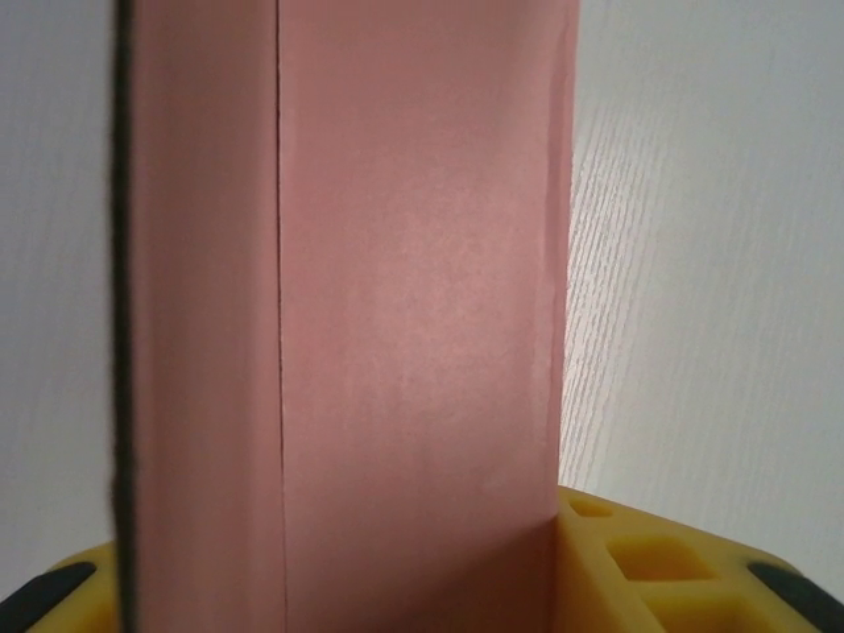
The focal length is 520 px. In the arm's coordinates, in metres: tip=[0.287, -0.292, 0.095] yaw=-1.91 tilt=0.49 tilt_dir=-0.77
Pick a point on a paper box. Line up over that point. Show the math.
Paper box: pixel (410, 317)
Where the gripper would land: (428, 508)
Offset right in the image: about -0.008 m
Offset up in the image: about 0.034 m
Image right, in the arm's axes = (cos(yaw), sin(yaw)) = (cos(-1.91), sin(-1.91)) = (-0.333, -0.943)
Image up, in the arm's axes = (-sin(yaw), cos(yaw)) = (0.943, -0.333)
Move = offset right * image right + offset up * image up = -0.008 * (-0.333, -0.943) + 0.034 * (0.943, -0.333) = (0.035, -0.004) m
Goal = tip + move = (0.287, -0.292) + (0.035, -0.004) = (0.322, -0.296) m
Distance to move = sqrt(0.035^2 + (-0.004)^2) = 0.035 m
Lined up to begin with (within 0.02 m)? 0.035 >= 0.02, so no
